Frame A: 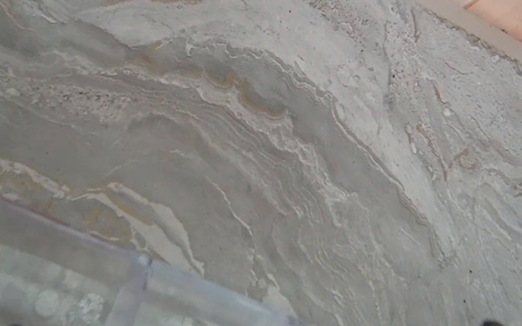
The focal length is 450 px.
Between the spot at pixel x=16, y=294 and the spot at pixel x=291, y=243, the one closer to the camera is the spot at pixel x=16, y=294.
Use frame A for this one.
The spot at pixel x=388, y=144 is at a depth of 0.282 m.
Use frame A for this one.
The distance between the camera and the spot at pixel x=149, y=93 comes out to 0.228 m.
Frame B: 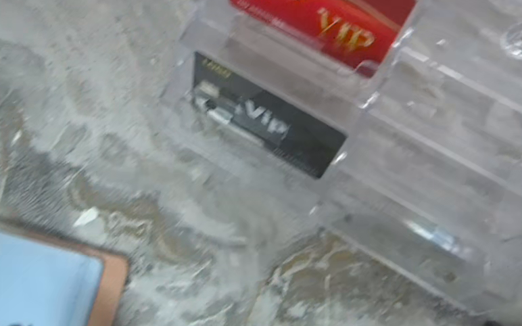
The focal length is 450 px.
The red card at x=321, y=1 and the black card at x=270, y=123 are 0.066 m apart.
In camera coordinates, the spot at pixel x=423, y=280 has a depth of 0.260 m.
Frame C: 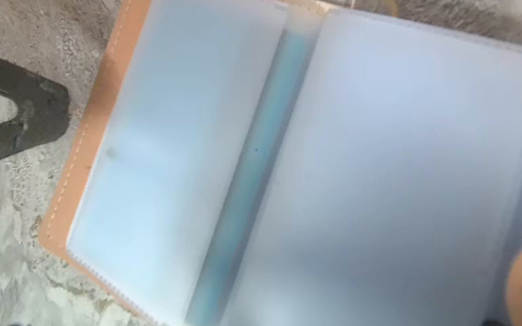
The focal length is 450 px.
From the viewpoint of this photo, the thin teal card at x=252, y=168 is 0.126 m away.
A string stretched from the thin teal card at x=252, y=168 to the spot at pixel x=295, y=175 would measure 0.017 m.
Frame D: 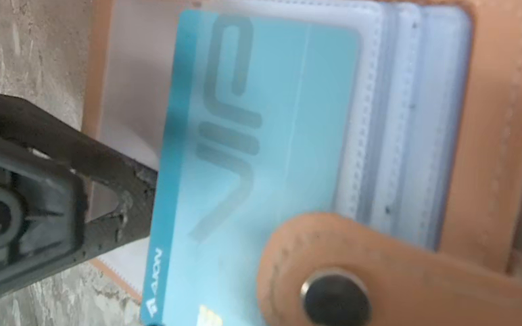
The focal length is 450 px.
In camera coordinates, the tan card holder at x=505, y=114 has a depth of 0.078 m.
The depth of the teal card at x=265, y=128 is 0.101 m.
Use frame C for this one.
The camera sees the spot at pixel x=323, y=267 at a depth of 0.109 m.
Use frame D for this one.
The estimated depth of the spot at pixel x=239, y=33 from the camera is 0.105 m.
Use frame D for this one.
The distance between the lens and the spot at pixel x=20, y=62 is 0.315 m.
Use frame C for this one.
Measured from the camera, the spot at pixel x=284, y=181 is 0.116 m away.
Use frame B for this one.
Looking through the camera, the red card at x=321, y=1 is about 0.218 m away.
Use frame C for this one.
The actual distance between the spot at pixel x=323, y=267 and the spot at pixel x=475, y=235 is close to 0.033 m.
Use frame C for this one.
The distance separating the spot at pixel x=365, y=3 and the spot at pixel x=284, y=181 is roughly 0.054 m.
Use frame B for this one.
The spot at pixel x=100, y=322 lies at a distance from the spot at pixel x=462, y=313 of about 0.189 m.
